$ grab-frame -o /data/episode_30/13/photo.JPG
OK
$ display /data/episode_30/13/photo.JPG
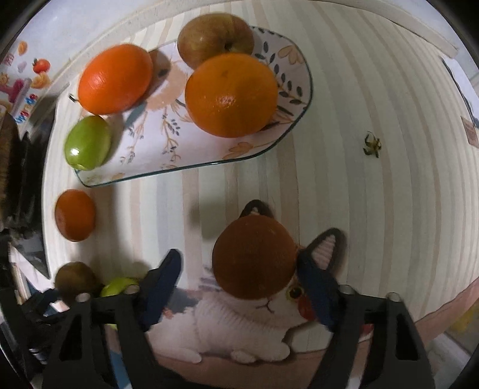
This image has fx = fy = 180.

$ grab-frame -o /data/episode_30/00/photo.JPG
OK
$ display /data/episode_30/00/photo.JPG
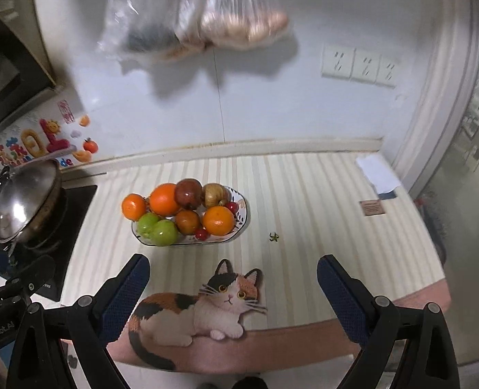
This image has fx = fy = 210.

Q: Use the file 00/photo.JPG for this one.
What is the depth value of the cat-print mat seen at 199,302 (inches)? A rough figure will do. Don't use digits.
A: Fourteen inches.
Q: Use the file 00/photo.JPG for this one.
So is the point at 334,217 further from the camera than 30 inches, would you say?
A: No.
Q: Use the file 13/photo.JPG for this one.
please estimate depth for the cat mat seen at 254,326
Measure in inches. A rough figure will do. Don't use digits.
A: Six inches.
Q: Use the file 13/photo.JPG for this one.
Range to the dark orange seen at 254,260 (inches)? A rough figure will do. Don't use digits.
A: Four inches.
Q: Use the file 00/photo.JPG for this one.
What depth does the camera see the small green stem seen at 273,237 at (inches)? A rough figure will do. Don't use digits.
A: Eighteen inches.
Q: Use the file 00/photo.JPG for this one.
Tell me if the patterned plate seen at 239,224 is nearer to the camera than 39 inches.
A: Yes.
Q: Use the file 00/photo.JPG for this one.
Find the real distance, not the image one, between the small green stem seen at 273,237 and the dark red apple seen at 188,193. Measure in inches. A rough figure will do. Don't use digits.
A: Eight inches.
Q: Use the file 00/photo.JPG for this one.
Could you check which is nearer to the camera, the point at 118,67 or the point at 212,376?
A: The point at 212,376.
